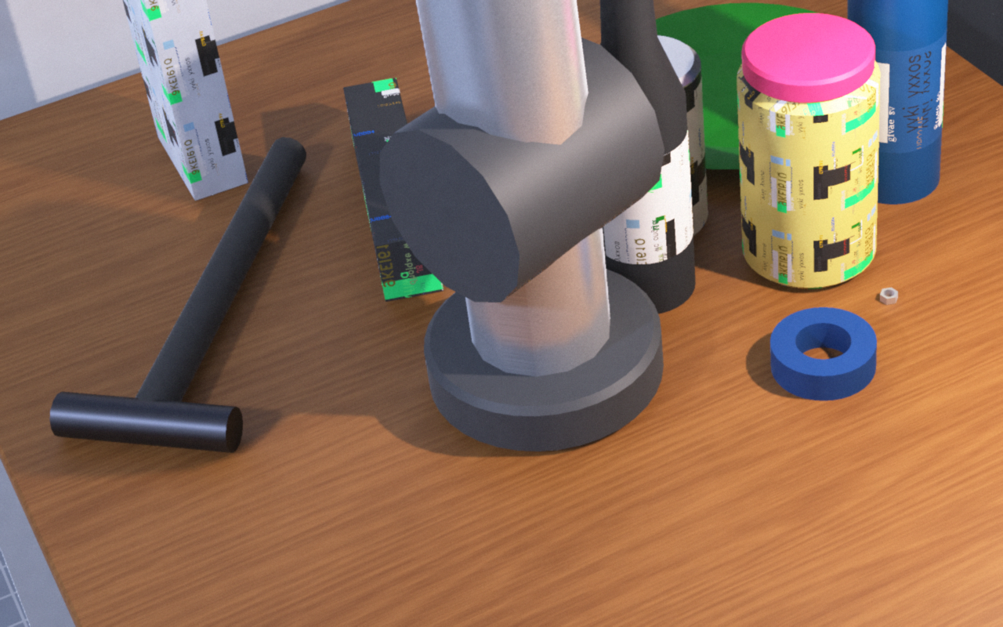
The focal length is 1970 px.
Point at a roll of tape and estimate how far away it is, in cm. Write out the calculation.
Pixel: (823, 371)
Edge pixels: (770, 354), (876, 354)
Span in the image = 876 - 770 = 106 px
Real span ≈ 6.0 cm
Depth = focal length · real span / span in the image = 1970 · 6.0 / 106 = 111.5 cm
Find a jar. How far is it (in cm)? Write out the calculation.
Pixel: (809, 150)
Edge pixels: (808, 13), (808, 288)
Span in the image = 288 - 13 = 275 px
Real span ≈ 16.5 cm
Depth = focal length · real span / span in the image = 1970 · 16.5 / 275 = 118.2 cm
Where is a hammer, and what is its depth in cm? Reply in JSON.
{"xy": [190, 338], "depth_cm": 119.3}
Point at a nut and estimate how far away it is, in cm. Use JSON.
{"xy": [888, 295], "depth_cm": 119.2}
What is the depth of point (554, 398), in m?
1.100
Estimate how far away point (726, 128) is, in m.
1.336
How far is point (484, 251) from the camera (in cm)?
103.6
